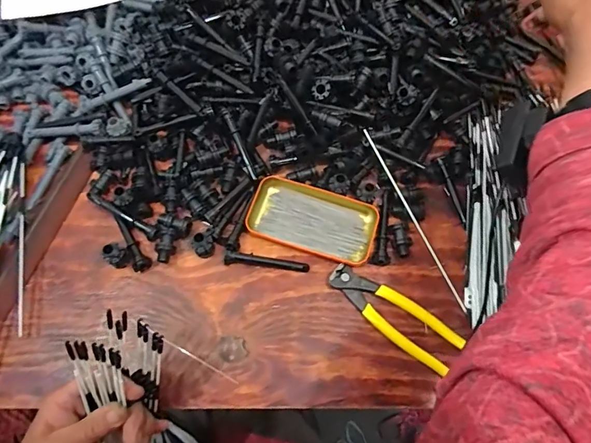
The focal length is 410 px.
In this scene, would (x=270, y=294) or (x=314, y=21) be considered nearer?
(x=270, y=294)

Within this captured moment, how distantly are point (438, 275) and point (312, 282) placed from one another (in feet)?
0.47

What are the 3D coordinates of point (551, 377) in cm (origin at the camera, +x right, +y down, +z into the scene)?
(12.5, 7.6, 20.1)

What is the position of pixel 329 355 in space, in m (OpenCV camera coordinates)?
(0.036, 0.143, 0.443)

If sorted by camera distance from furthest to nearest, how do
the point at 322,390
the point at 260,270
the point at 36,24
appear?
the point at 36,24
the point at 260,270
the point at 322,390

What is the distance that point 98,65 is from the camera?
54.6cm

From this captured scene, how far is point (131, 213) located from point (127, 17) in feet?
0.94

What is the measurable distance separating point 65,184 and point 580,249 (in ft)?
1.74

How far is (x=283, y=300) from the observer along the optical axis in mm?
466

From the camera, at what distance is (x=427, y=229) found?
0.50m

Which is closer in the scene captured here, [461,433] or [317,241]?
[461,433]

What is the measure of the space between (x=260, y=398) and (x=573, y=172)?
34.4 cm

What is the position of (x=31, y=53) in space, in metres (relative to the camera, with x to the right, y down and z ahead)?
(-0.361, -0.231, 0.566)

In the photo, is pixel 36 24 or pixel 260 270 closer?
pixel 260 270

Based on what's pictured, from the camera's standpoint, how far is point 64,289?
18.75 inches

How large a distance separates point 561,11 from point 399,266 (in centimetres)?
28.8

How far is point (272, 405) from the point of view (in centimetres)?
42.5

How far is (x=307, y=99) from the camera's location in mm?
526

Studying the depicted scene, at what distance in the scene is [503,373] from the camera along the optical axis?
209 millimetres

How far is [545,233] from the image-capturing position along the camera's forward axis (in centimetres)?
26.4

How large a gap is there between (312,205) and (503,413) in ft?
1.10

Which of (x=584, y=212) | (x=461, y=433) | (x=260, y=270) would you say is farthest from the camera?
(x=260, y=270)

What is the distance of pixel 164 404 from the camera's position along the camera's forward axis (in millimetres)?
425
